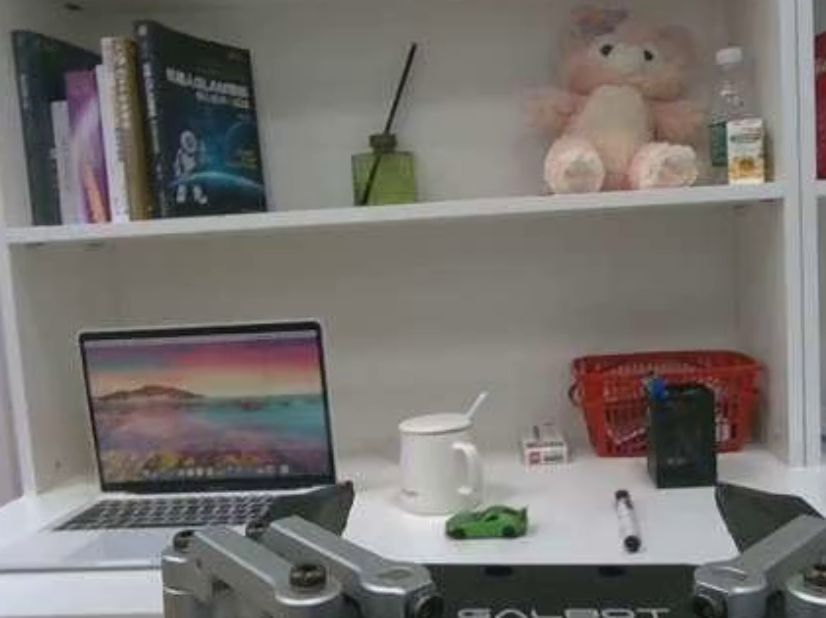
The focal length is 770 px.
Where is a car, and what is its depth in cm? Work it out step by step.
Position in the image: (487, 522)
Endpoints: (446, 521), (528, 521)
Span in the image = 528 - 446 = 82 px
Actual span ≈ 8.4 cm
Depth = focal length · actual span / span in the image = 770 · 8.4 / 82 = 78.9 cm
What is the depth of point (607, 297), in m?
1.164
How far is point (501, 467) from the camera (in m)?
1.000
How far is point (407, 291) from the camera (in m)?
1.179
